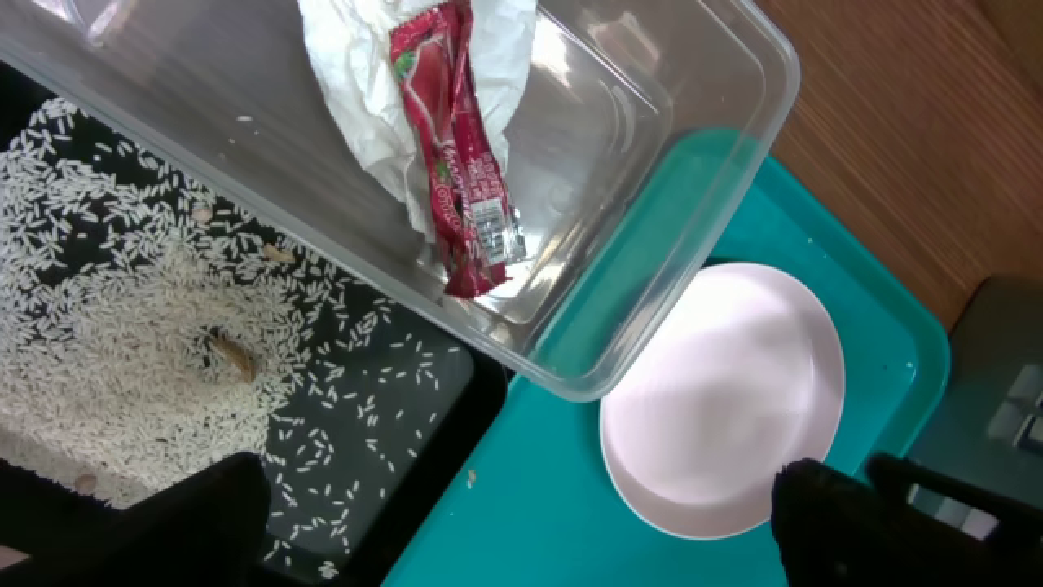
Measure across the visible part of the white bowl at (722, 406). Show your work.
Physical size ~ 19.1 cm
Edge pixels: (646, 519), (812, 296)
Size in pixels = sqrt((812 - 646)**2 + (519 - 296)**2) = 278 px
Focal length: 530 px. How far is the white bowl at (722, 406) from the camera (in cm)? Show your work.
Distance = focal length * physical size / size in pixels = 530 * 19.1 / 278 = 36.4 cm
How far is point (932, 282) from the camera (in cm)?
41.5
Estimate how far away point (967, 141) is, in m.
0.407
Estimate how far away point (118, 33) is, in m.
0.245
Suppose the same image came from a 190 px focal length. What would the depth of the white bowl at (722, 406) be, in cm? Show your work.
Distance = focal length * physical size / size in pixels = 190 * 19.1 / 278 = 13.1 cm
